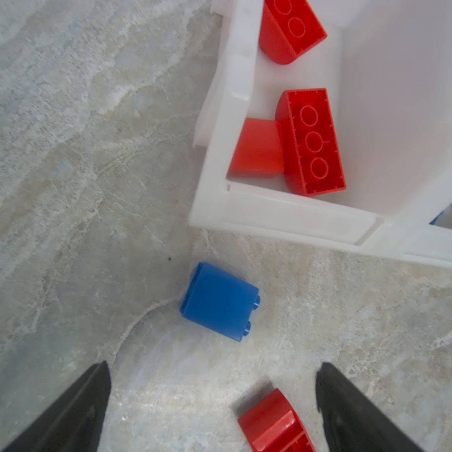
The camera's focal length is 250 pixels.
the red brick seen at (274, 425) side relative to gripper (left/right) ... Right.
fingertip plane to the red brick seen at (274, 425) ... 0.8 inches.
jaw tips to the loose blue brick seen at (218, 301) forward along the tool axis ... 1.9 inches.
